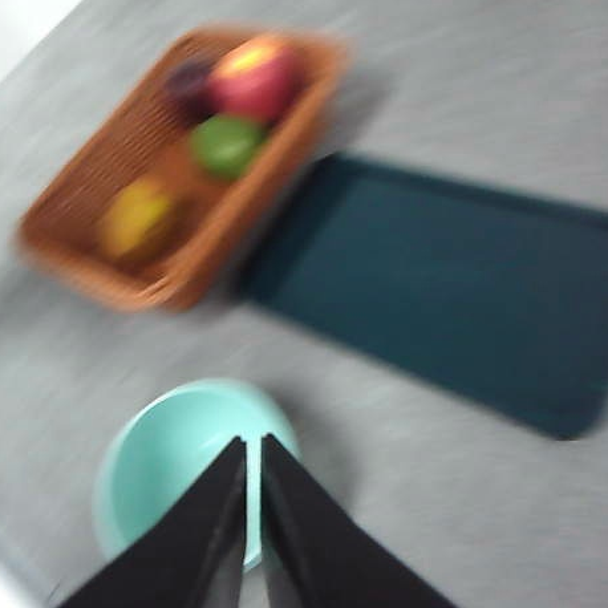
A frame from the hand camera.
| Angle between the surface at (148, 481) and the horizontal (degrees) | 62 |
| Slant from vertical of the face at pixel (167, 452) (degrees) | 30 |
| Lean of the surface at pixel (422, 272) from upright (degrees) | 90 |
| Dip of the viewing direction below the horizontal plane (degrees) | 54 |
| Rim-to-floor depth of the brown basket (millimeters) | 59 |
